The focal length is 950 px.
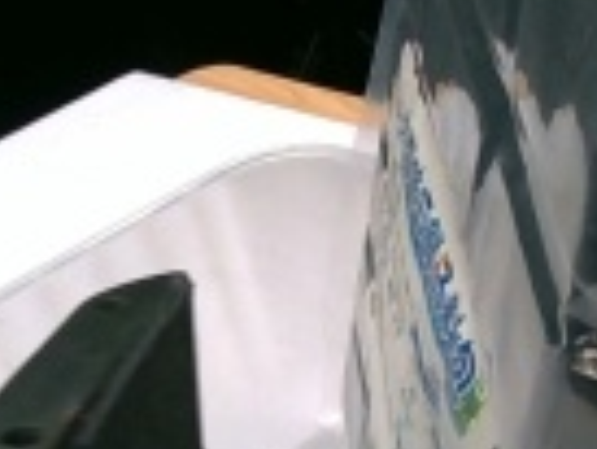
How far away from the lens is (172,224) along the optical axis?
247 millimetres

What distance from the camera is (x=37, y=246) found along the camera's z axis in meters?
0.427

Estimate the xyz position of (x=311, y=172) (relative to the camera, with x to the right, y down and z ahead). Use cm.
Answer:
(0.4, -1.3, 25.1)

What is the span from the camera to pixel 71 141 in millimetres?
517

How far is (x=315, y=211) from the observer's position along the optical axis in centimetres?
25.5

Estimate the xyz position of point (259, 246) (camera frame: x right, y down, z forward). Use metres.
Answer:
(-0.010, 0.006, 0.259)

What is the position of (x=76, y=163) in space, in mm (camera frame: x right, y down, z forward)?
(-109, -29, 491)

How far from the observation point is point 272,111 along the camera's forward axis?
49.4 centimetres

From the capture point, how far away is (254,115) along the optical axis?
19.34 inches

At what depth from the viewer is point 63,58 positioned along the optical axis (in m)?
1.177

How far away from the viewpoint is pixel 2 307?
0.222m

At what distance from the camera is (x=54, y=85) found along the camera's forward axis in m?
1.175

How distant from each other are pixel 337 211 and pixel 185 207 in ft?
0.130

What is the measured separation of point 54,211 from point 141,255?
0.728 ft

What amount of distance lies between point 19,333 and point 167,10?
1090mm
